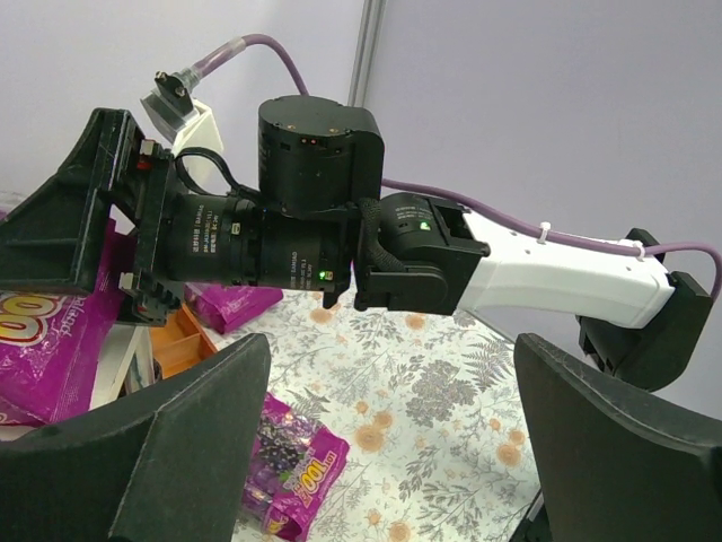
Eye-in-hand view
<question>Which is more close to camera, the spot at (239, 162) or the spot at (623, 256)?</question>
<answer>The spot at (623, 256)</answer>
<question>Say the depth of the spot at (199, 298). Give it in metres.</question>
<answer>0.818 m</answer>
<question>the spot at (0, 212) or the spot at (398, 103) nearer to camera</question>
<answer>The spot at (0, 212)</answer>
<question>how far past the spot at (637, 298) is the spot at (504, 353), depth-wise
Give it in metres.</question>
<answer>0.553 m</answer>
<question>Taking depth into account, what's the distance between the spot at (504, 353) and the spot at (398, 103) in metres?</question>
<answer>0.551 m</answer>
